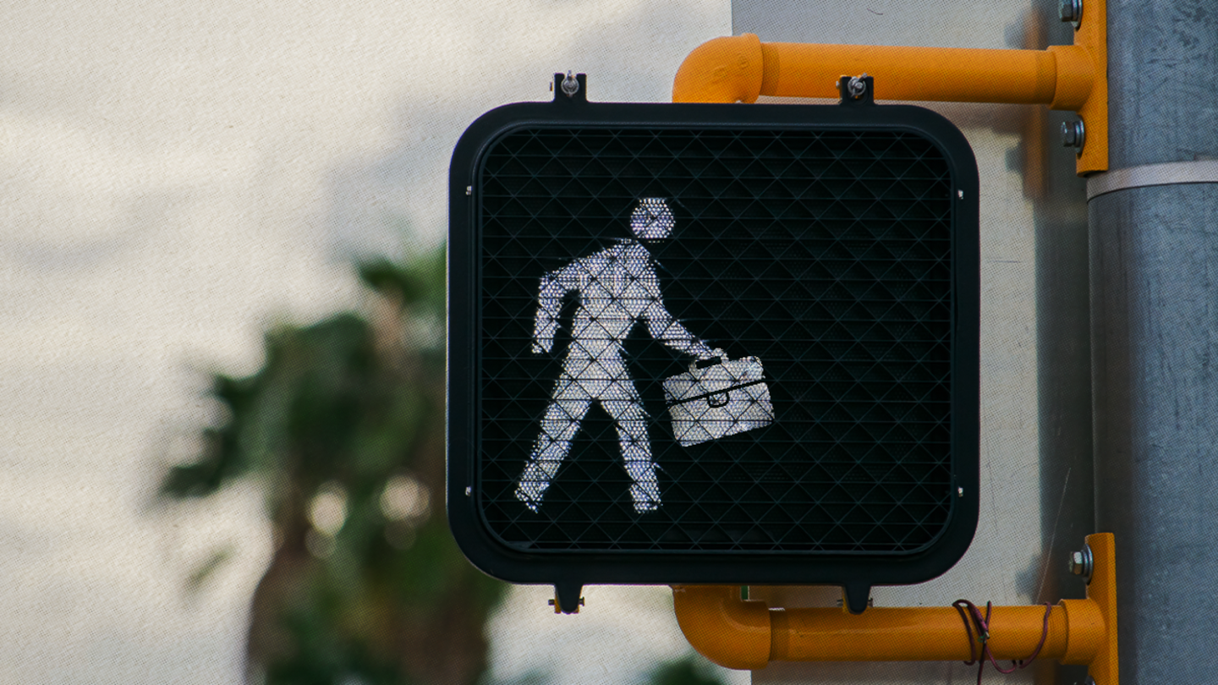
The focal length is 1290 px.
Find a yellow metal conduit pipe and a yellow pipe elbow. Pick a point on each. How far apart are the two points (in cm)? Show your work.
Yellow metal conduit pipe: pixel (902, 629), depth ≈ 119.7 cm
Yellow pipe elbow: pixel (724, 626), depth ≈ 118.5 cm
Difference across the image ≈ 16.7 cm
Depth difference = 119.7 - 118.5 = 1.2 cm
Distance = √(difference across the image² + depth difference²) = √(16.7² + 1.2²) = 16.7 cm
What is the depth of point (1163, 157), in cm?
119.3
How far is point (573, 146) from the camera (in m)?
1.043
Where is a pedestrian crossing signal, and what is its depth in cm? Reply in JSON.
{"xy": [711, 344], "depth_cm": 103.4}
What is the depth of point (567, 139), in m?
1.043
